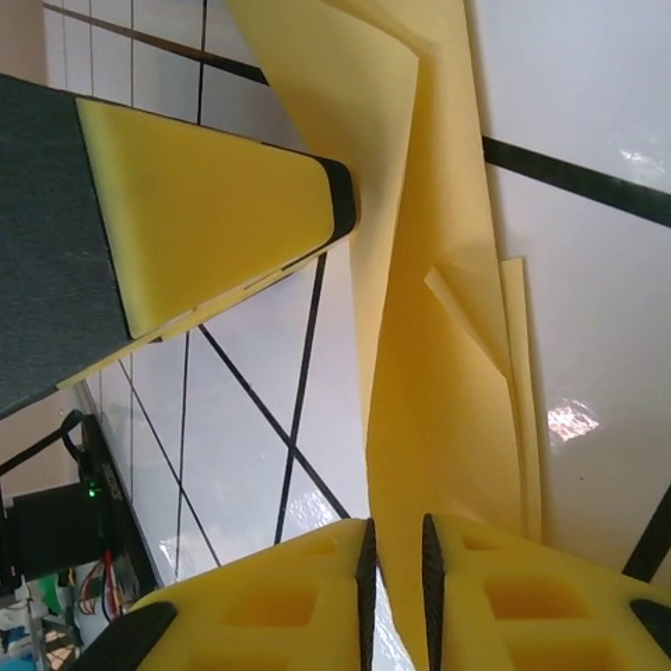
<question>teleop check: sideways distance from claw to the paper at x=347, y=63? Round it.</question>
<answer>left 1 cm</answer>
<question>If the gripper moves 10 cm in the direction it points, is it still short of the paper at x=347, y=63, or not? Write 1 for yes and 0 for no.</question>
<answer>0</answer>
